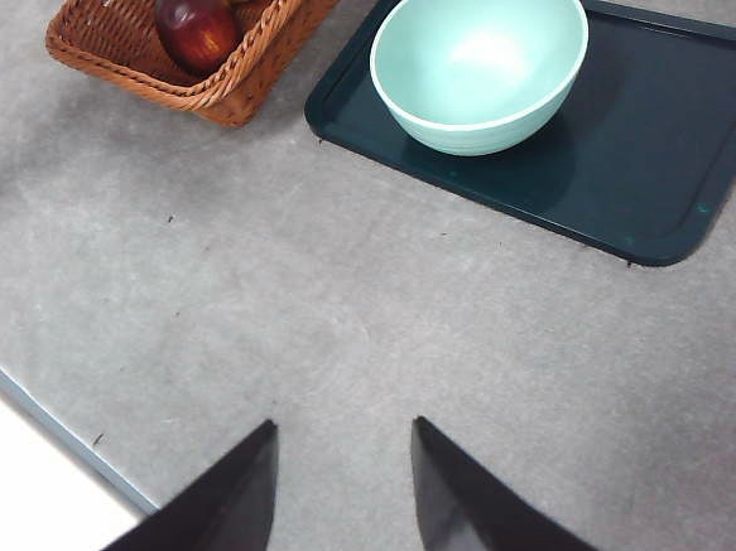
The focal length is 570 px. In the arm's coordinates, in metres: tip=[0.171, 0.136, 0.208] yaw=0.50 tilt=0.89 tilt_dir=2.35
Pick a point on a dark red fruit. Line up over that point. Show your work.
Dark red fruit: pixel (198, 30)
Spot straight below the gripper: (461, 526)
Offset right in the picture ≈ -0.146 m
Offset up in the picture ≈ 0.323 m
Picture right, in the arm's axes = (cos(yaw), sin(yaw)) = (cos(0.50), sin(0.50)) = (0.878, 0.479)
Picture up, in the arm's axes = (-sin(yaw), cos(yaw)) = (-0.479, 0.878)
Move = offset right * picture right + offset up * picture up = -0.146 * (0.878, 0.479) + 0.323 * (-0.479, 0.878) = (-0.283, 0.214) m
Target = tip + move = (0.171, 0.136) + (-0.283, 0.214) = (-0.112, 0.350) m
Distance to move = sqrt((-0.283)^2 + 0.214^2) = 0.355 m
Lined up before the move (within 0.02 m)? 0.355 >= 0.02, so no
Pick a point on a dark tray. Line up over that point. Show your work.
Dark tray: pixel (628, 173)
Spot straight below the gripper: (461, 526)
Offset right in the picture ≈ 0.112 m
Offset up in the picture ≈ 0.186 m
Picture right, in the arm's axes = (cos(yaw), sin(yaw)) = (cos(0.50), sin(0.50)) = (0.878, 0.479)
Picture up, in the arm's axes = (-sin(yaw), cos(yaw)) = (-0.479, 0.878)
Move = offset right * picture right + offset up * picture up = 0.112 * (0.878, 0.479) + 0.186 * (-0.479, 0.878) = (0.009, 0.217) m
Target = tip + move = (0.171, 0.136) + (0.009, 0.217) = (0.180, 0.353) m
Distance to move = sqrt(0.009^2 + 0.217^2) = 0.217 m
Lined up before the move (within 0.02 m)? 0.217 >= 0.02, so no
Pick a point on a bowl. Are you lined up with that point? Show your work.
Bowl: pixel (471, 75)
Spot straight below the gripper: (461, 526)
Offset right in the picture ≈ 0.034 m
Offset up in the picture ≈ 0.277 m
Picture right, in the arm's axes = (cos(yaw), sin(yaw)) = (cos(0.50), sin(0.50)) = (0.878, 0.479)
Picture up, in the arm's axes = (-sin(yaw), cos(yaw)) = (-0.479, 0.878)
Move = offset right * picture right + offset up * picture up = 0.034 * (0.878, 0.479) + 0.277 * (-0.479, 0.878) = (-0.103, 0.259) m
Target = tip + move = (0.171, 0.136) + (-0.103, 0.259) = (0.068, 0.395) m
Distance to move = sqrt((-0.103)^2 + 0.259^2) = 0.279 m
Lined up (within 0.02 m)? 0.279 >= 0.02, so no
